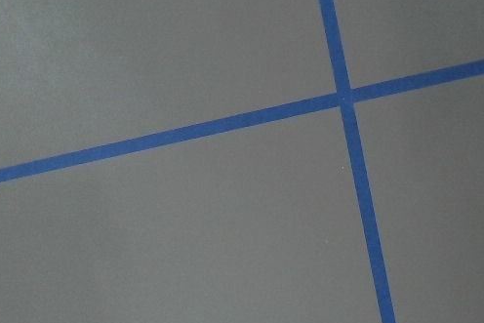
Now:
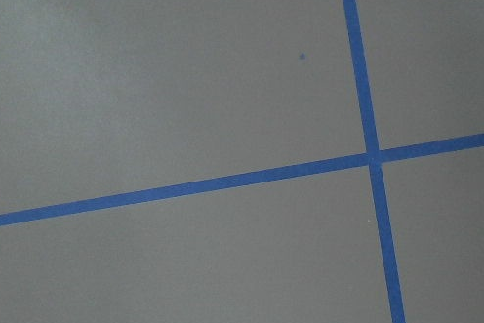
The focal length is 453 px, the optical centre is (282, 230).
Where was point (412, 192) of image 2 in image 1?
[387, 134]
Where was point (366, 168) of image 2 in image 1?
[337, 109]
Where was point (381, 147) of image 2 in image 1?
[352, 86]
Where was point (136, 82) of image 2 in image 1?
[73, 25]
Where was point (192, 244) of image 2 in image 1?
[151, 204]
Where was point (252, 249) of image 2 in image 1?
[217, 206]
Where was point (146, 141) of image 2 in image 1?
[91, 91]
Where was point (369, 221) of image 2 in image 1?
[343, 167]
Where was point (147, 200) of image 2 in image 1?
[98, 159]
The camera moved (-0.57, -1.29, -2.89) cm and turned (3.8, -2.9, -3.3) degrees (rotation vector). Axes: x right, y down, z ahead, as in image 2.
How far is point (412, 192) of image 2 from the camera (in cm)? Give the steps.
Match in image 1: (387, 134)
Lens distortion: small
With the camera's turn undone = (387, 134) rotated by (-3.8, 2.9, 3.3) degrees = (415, 171)
Parallax in y = 171 − 192 = -21 px
Pixels from centre = 171 − 230 = -59 px
Depth = (focal length × move down − pixels from centre × move ahead) ÷ parallax = (453 × (-1.29) − (-59) × (-2.89)) ÷ (-21) = (-584.37 − 170.51) ÷ (-21) = -754.88 ÷ (-21) = 35.9 cm
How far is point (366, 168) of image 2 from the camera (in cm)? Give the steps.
Match in image 1: (337, 109)
Lens distortion: small
With the camera's turn undone = (337, 109) rotated by (-3.8, 2.9, 3.3) degrees = (365, 144)
Parallax in y = 144 − 168 = -24 px
Pixels from centre = 144 − 230 = -86 px
Depth = (focal length × move down − pixels from centre × move ahead) ÷ parallax = (453 × (-1.29) − (-86) × (-2.89)) ÷ (-24) = (-584.37 − 248.54) ÷ (-24) = -832.91 ÷ (-24) = 34.7 cm
